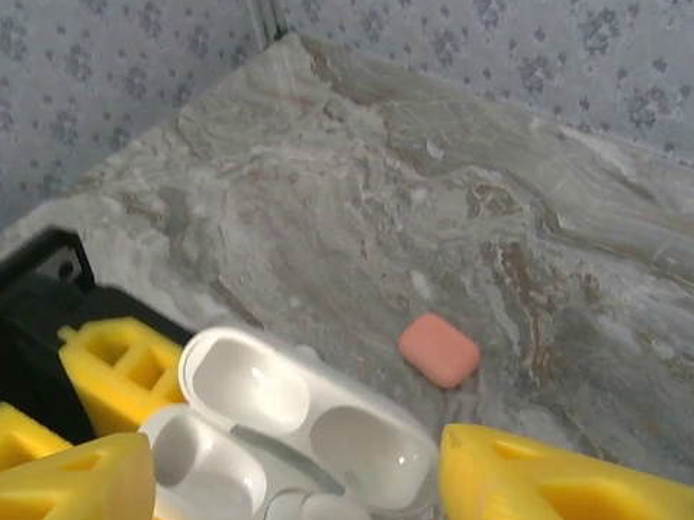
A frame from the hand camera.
[request] Should you shift left or right to be lined up with the coral-pink closed case @ (440,350)? Reply in plain English.
[reply] Aligning the TCP with the coral-pink closed case @ (440,350) requires a shift to the right.
[request] Would a 200 millimetres advance of the TCP along its approach vector fall short of the coral-pink closed case @ (440,350)?
[reply] Yes.
[request] How far am I from the open case @ (260,430), measured at the fingertips? Reply in plain English.
[reply] The open case @ (260,430) is located 18 millimetres from the end effector's fingertips.
